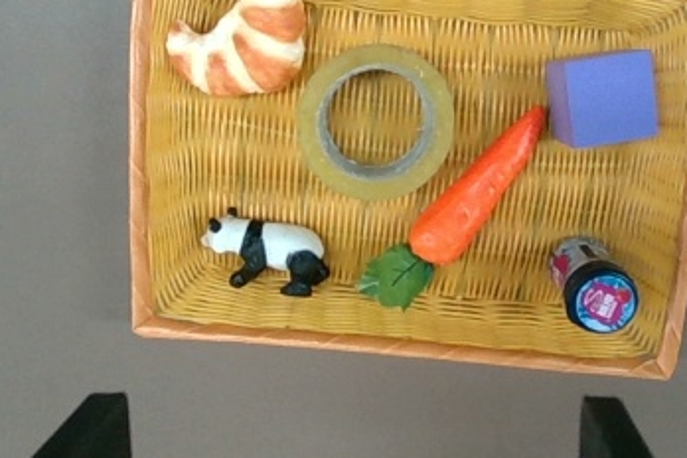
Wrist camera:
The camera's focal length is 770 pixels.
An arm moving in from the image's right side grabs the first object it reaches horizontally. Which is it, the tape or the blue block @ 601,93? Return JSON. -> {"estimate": "the blue block"}
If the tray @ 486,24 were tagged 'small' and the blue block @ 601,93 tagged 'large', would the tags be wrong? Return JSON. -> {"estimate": "yes"}
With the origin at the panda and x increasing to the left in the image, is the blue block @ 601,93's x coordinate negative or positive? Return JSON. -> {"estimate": "negative"}
